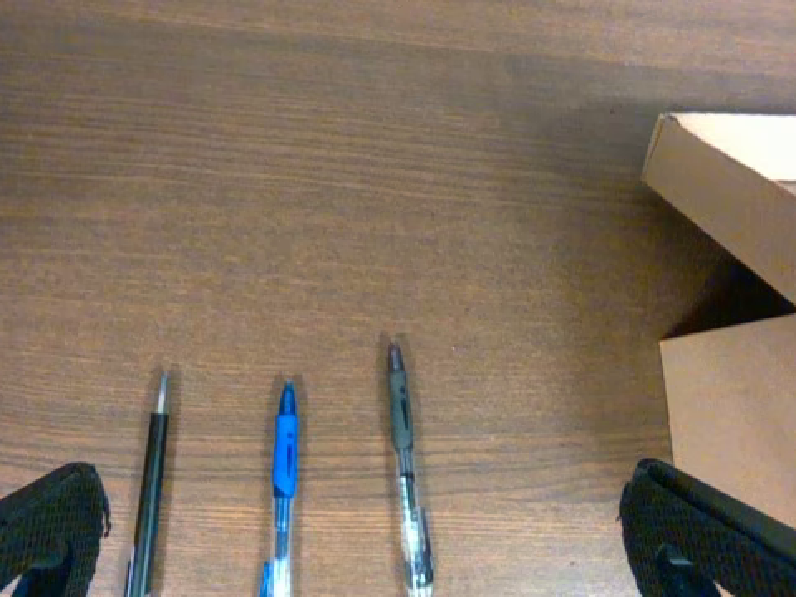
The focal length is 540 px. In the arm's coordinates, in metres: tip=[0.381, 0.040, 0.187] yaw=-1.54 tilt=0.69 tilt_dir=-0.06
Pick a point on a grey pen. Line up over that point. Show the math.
Grey pen: at (415, 523)
Going straight down, the gripper lands at: (343, 446)
Gap right in the image ≈ 0.037 m
Gap up in the image ≈ -0.038 m
Image right, in the arm's axes = (cos(yaw), sin(yaw)) = (cos(-1.54), sin(-1.54)) = (0.031, -1.000)
Image up, in the arm's axes = (-sin(yaw), cos(yaw)) = (1.000, 0.031)
Move = gap right × image right + gap up × image up = 0.037 × (0.031, -1.000) + (-0.038) × (1.000, 0.031) = (-0.037, -0.038) m
Target = tip + move = (0.381, 0.040) + (-0.037, -0.038) = (0.344, 0.002) m
Distance to move = √((-0.037)² + (-0.038)²) = 0.053 m
Lined up to begin with (within 0.02 m)? 0.053 ≥ 0.02, so no
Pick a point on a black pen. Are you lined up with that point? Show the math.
Black pen: at (140, 569)
Going straight down, the gripper lands at: (343, 446)
Gap right in the image ≈ -0.099 m
Gap up in the image ≈ -0.059 m
Image right, in the arm's axes = (cos(yaw), sin(yaw)) = (cos(-1.54), sin(-1.54)) = (0.031, -1.000)
Image up, in the arm's axes = (-sin(yaw), cos(yaw)) = (1.000, 0.031)
Move = gap right × image right + gap up × image up = -0.099 × (0.031, -1.000) + (-0.059) × (1.000, 0.031) = (-0.062, 0.097) m
Target = tip + move = (0.381, 0.040) + (-0.062, 0.097) = (0.319, 0.137) m
Distance to move = √((-0.062)² + 0.097²) = 0.115 m
Lined up (within 0.02 m)? 0.115 ≥ 0.02, so no
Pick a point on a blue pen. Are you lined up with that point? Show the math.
Blue pen: at (282, 514)
Going straight down, the gripper lands at: (343, 446)
Gap right in the image ≈ -0.031 m
Gap up in the image ≈ -0.033 m
Image right, in the arm's axes = (cos(yaw), sin(yaw)) = (cos(-1.54), sin(-1.54)) = (0.031, -1.000)
Image up, in the arm's axes = (-sin(yaw), cos(yaw)) = (1.000, 0.031)
Move = gap right × image right + gap up × image up = -0.031 × (0.031, -1.000) + (-0.033) × (1.000, 0.031) = (-0.034, 0.030) m
Target = tip + move = (0.381, 0.040) + (-0.034, 0.030) = (0.347, 0.070) m
Distance to move = √((-0.034)² + 0.030²) = 0.045 m
Lined up (within 0.02 m)? 0.045 ≥ 0.02, so no
